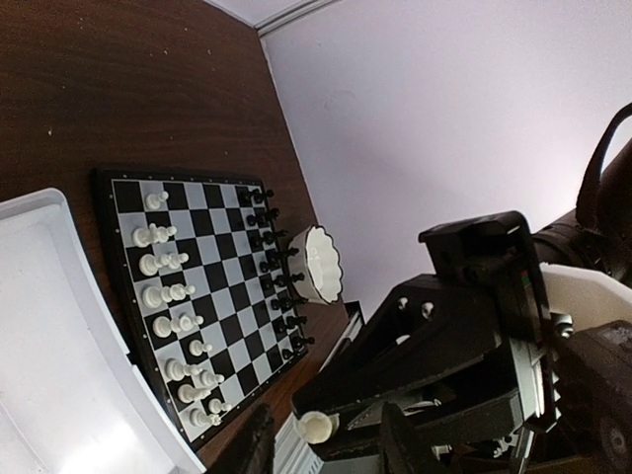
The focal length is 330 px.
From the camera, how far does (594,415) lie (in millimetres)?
61

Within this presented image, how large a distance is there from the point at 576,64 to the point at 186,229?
0.79 m

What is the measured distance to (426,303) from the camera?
0.13 m

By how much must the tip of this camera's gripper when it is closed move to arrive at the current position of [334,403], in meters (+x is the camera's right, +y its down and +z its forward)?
(0.002, 0.001, 0.013)

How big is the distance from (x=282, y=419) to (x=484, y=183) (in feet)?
1.89

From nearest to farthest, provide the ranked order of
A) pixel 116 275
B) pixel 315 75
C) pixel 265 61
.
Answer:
1. pixel 116 275
2. pixel 265 61
3. pixel 315 75

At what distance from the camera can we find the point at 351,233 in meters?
0.74

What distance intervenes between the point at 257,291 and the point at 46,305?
0.27 meters

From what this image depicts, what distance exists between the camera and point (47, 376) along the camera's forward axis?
0.17 meters

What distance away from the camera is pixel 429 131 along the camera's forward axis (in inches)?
25.20

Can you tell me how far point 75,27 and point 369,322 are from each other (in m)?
0.40

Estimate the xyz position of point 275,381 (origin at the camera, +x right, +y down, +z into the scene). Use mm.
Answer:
(-65, 177, 409)

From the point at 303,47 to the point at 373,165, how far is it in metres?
0.33

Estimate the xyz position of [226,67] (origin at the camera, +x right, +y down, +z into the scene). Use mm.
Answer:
(-169, -307, 498)

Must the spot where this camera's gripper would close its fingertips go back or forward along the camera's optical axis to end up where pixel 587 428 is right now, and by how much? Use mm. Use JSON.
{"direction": "back", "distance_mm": 28}

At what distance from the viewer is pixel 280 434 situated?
1.335 ft

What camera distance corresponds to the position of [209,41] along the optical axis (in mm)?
464

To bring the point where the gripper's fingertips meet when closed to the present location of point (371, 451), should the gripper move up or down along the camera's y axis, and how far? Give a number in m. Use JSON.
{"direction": "down", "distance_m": 0.024}

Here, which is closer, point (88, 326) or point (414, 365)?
point (414, 365)

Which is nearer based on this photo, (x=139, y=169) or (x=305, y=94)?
(x=139, y=169)

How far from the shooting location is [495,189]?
2.035 ft

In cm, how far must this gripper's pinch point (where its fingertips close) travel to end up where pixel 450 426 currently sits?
4.9

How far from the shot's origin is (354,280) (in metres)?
0.77

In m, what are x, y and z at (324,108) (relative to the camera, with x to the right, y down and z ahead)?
(-0.001, -0.309, 0.700)

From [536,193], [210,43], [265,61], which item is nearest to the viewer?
[210,43]

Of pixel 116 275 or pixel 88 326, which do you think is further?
pixel 116 275

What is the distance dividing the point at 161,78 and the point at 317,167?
43.0cm
